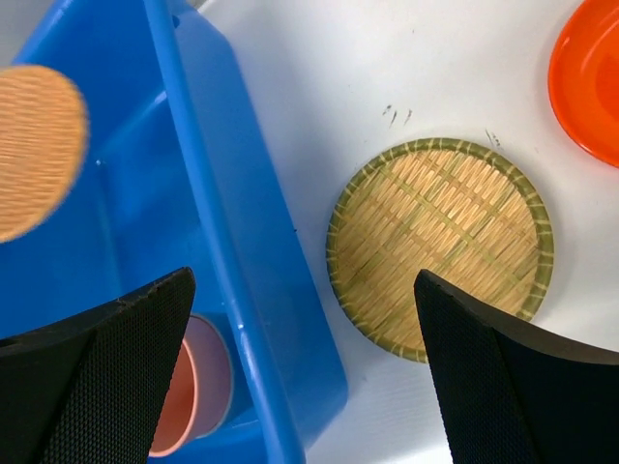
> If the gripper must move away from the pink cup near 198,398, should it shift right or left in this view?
right
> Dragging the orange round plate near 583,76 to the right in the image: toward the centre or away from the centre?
away from the centre
